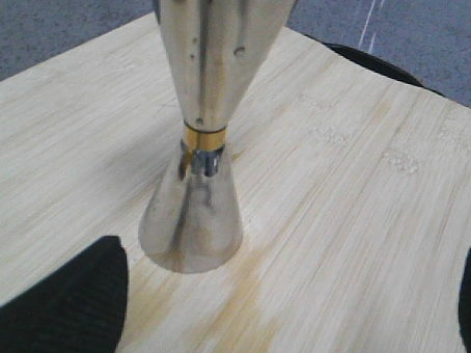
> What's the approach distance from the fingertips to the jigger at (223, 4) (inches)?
Still 1.2in.
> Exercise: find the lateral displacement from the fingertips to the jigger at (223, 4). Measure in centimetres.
Roughly 1.8cm to the left.
